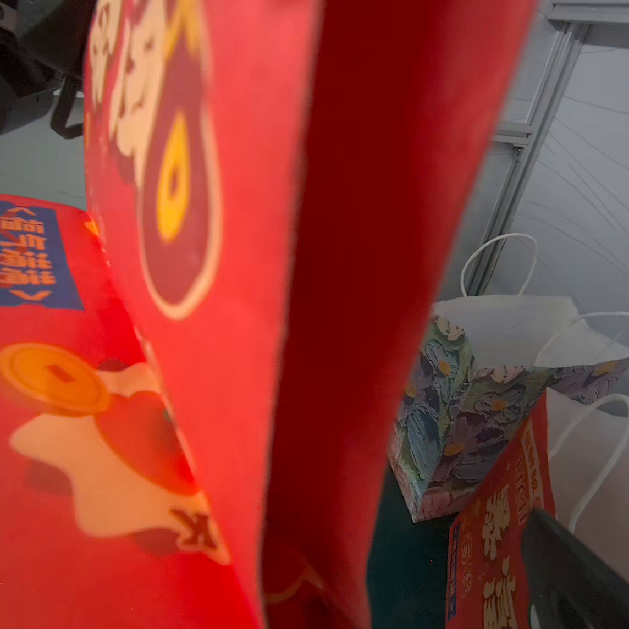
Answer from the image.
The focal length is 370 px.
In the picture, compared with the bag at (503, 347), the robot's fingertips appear lower.
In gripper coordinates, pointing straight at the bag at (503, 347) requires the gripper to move down.
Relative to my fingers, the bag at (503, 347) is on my right.
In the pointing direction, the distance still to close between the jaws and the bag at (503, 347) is 338 mm.
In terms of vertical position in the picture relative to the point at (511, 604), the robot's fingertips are further up.
